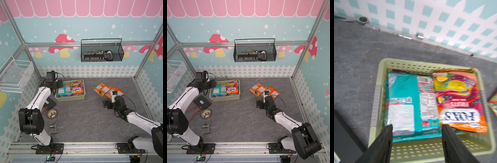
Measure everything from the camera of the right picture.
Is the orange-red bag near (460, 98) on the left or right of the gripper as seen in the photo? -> right
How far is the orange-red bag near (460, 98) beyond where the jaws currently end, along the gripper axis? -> approx. 0.130 metres
